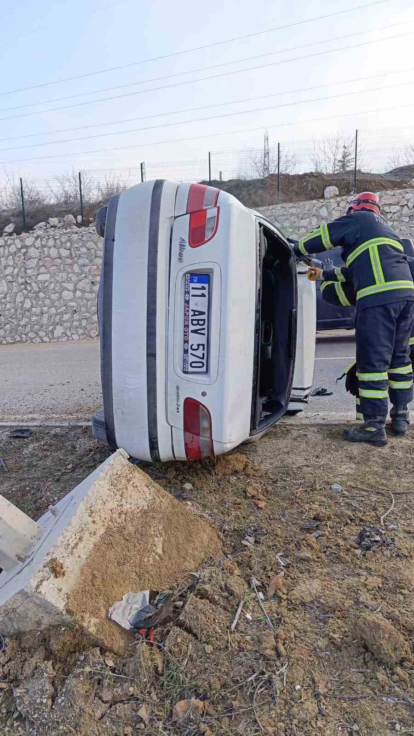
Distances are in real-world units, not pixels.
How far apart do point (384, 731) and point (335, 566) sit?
2.50 feet

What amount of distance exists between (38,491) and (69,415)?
5.78 feet

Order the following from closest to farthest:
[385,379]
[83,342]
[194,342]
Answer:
[194,342] → [385,379] → [83,342]

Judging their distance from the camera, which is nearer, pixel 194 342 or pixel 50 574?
pixel 50 574

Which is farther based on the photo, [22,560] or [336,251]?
[336,251]

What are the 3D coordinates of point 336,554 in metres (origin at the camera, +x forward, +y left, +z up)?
(2.24, -0.61, -0.88)

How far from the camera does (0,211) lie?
16594mm

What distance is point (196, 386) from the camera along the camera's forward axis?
8.93 ft

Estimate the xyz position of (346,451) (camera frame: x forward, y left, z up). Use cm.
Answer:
(347, -102, -61)

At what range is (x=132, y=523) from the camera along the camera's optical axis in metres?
2.12

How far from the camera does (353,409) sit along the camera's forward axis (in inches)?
191

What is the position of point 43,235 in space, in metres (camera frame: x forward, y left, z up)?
(12.92, 4.46, 3.61)

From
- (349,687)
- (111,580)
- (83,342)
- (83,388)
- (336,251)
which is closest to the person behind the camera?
(349,687)

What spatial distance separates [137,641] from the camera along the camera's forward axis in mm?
1739

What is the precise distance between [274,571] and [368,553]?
1.55 ft

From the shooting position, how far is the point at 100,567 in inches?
74.1

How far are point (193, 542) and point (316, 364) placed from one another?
5.59m

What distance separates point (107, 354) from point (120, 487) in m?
0.93

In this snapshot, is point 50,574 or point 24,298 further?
point 24,298

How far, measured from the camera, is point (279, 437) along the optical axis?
12.5 ft

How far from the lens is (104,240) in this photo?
9.37ft

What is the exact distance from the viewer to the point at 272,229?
11.1ft

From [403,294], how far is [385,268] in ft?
0.78
